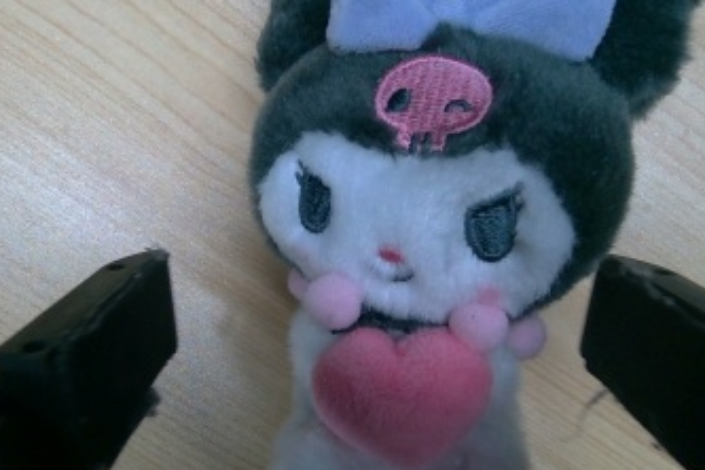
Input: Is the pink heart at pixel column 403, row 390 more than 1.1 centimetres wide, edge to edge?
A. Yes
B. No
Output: A
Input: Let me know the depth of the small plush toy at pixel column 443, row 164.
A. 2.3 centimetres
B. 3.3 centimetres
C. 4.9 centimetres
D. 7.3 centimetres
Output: D
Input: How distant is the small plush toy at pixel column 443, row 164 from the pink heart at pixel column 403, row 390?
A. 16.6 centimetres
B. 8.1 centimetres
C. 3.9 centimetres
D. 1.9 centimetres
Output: C
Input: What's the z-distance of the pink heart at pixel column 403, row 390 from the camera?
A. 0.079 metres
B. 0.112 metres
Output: A
